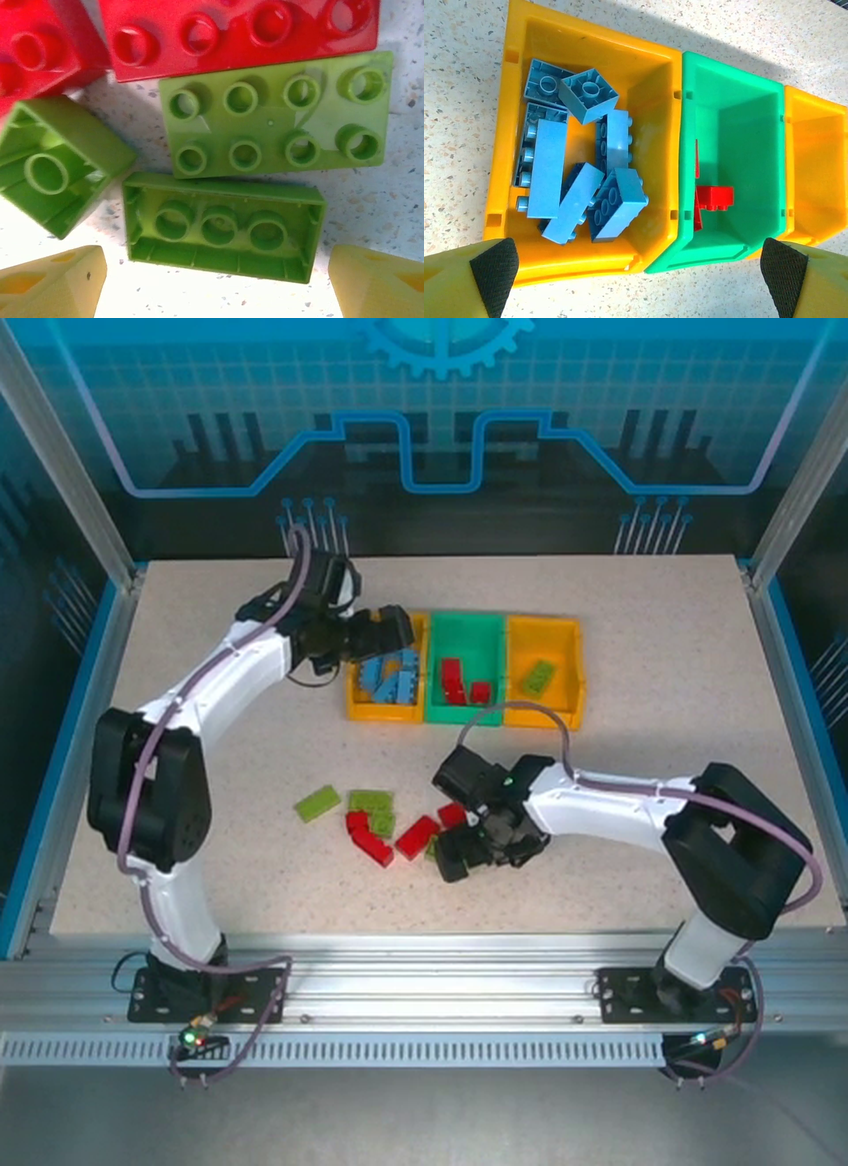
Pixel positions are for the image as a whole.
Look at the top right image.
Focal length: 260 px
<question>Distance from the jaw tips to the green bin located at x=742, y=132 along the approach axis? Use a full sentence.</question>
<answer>Along the gripper's pointing direction, the green bin located at x=742, y=132 lies ahead of the fingertips by 19.2 cm.</answer>
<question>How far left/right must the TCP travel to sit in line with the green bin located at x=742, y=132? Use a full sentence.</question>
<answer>The lateral shift required before the jaws line up with the green bin located at x=742, y=132 is 11.0 cm to the right.</answer>
